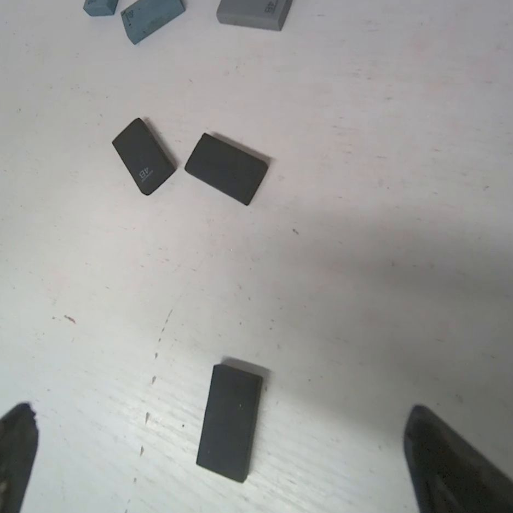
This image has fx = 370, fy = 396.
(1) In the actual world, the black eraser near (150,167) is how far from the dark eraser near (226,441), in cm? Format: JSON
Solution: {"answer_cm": 14.9}
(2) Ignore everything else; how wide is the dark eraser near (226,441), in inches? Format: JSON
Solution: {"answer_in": 1.0}
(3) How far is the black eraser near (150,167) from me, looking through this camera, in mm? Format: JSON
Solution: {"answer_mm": 232}
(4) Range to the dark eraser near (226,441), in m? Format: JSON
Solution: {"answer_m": 0.179}
